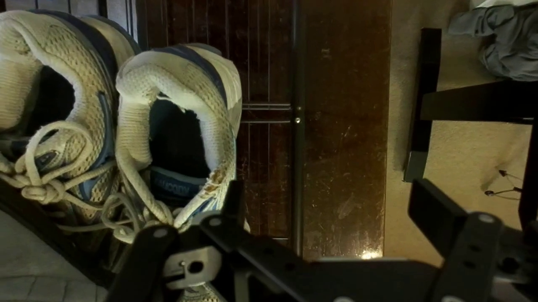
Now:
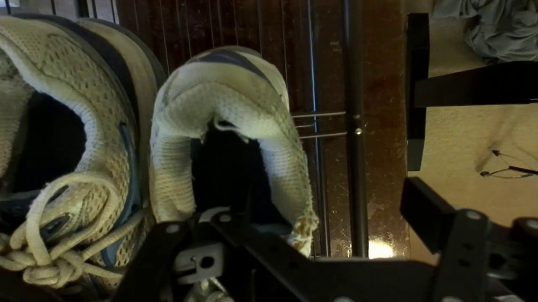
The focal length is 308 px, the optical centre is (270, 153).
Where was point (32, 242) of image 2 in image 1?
[29, 167]
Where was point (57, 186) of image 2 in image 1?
[48, 129]
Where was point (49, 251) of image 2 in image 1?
[41, 177]
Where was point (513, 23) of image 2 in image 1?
[528, 44]
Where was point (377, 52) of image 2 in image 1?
[364, 61]
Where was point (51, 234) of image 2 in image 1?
[44, 165]
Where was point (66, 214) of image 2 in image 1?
[54, 151]
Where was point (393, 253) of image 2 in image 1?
[367, 250]
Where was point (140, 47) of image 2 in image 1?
[127, 40]
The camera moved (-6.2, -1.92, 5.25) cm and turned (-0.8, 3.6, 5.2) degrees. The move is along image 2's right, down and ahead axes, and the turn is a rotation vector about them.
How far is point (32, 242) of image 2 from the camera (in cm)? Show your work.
Match in image 1: (29, 167)
Lens distortion: small
With the camera's turn undone = (29, 167) rotated by (0.8, -3.6, -5.2) degrees = (-1, 187)
Disparity in y = 187 - 242 = -55 px
Pixels from centre = 187 - 153 = 34 px
Depth = (focal length * move down - pixels from centre * move ahead) / disparity = (308 * (-1.92) - 34 * 5.25) / (-55) = (-591.36 - 178.5) / (-55) = -769.86 / (-55) = 14.0 cm
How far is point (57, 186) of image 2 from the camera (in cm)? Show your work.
Match in image 1: (48, 129)
Lens distortion: small
With the camera's turn undone = (48, 129) rotated by (0.8, -3.6, -5.2) degrees = (15, 146)
Disparity in x = 15 - 57 = -42 px
Pixels from centre = 15 - 270 = -255 px
Depth = (focal length * move right - pixels from centre * move ahead) / disparity = (308 * (-6.2) - (-255) * 5.25) / (-42) = (-1909.6 - (-1338.75)) / (-42) = -570.85 / (-42) = 13.6 cm
